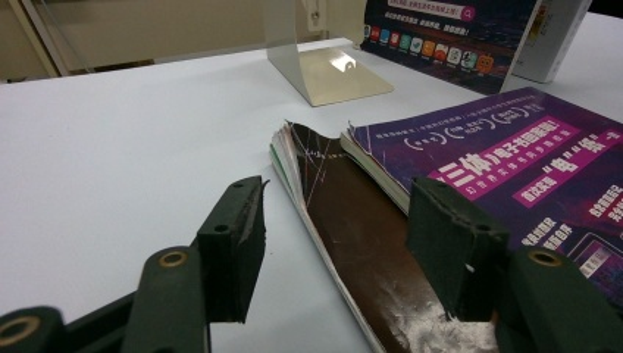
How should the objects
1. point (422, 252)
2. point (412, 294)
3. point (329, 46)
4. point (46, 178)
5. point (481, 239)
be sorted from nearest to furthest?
point (481, 239), point (422, 252), point (412, 294), point (46, 178), point (329, 46)

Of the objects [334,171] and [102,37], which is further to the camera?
[102,37]

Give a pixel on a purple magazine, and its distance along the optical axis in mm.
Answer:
(513, 161), 185 mm

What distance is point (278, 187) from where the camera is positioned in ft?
0.621

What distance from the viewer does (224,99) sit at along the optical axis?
0.282 meters

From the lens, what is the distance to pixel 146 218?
0.561ft

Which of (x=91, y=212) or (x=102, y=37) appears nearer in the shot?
(x=91, y=212)

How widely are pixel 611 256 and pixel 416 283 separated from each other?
0.275 ft

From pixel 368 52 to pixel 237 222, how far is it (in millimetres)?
347

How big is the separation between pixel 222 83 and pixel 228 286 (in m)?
0.274

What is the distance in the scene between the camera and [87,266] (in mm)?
147

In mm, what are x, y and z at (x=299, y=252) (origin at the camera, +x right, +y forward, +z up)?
(-5, 153, -36)

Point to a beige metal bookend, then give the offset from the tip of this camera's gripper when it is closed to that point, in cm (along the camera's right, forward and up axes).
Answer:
[323, 72], offset (0.4, 21.1, 11.2)

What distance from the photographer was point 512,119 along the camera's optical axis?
22.0 cm

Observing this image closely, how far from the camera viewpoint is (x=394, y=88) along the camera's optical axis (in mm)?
294

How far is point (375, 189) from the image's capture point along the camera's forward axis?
177 millimetres

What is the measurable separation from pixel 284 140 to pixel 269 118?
79 mm

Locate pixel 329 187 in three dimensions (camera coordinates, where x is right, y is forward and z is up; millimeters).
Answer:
(11, 177, -6)

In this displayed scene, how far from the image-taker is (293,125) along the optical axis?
190 millimetres
